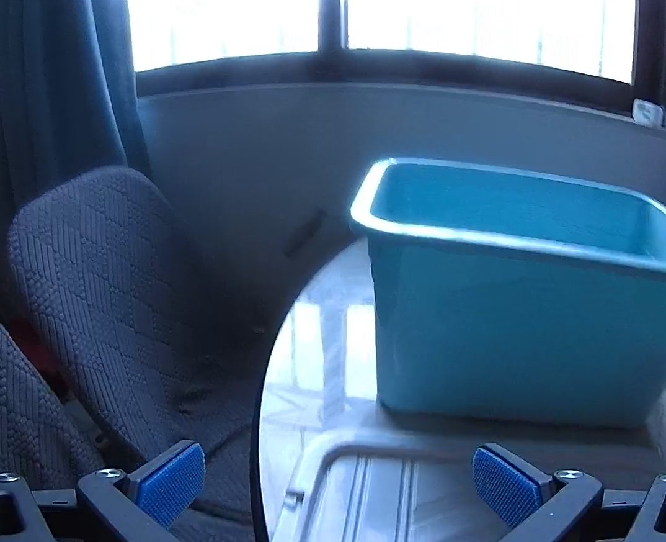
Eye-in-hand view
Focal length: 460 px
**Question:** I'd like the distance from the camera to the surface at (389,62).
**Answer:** It's roughly 91.9 cm from the lens.

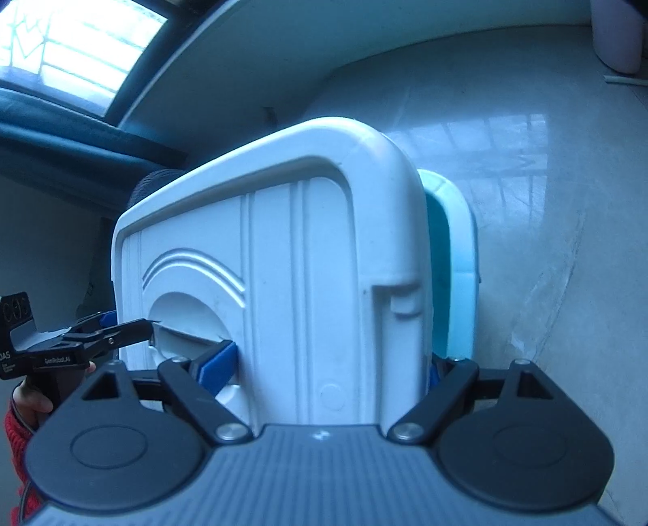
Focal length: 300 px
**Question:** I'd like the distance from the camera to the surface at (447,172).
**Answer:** It's roughly 31.1 cm from the lens.

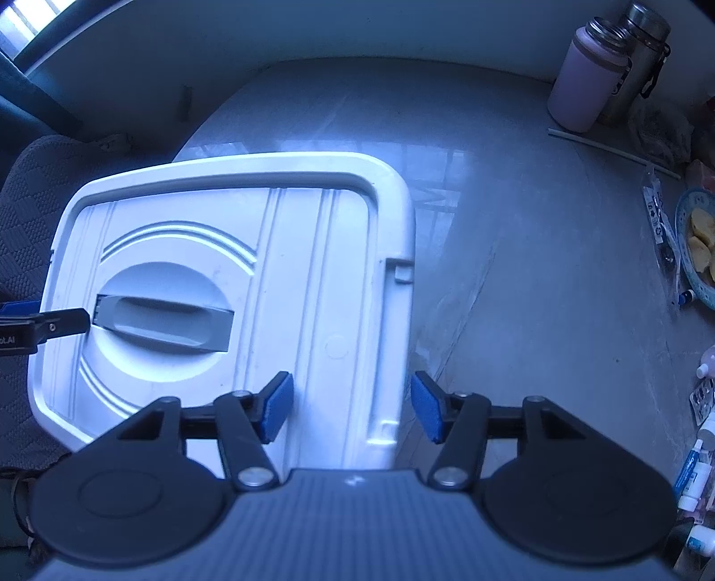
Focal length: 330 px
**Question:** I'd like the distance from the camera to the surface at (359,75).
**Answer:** It's roughly 44.2 cm from the lens.

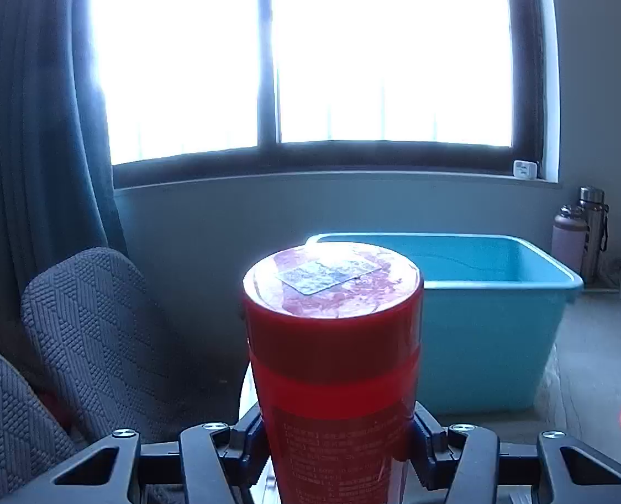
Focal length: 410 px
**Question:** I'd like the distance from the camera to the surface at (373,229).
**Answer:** It's roughly 97.5 cm from the lens.

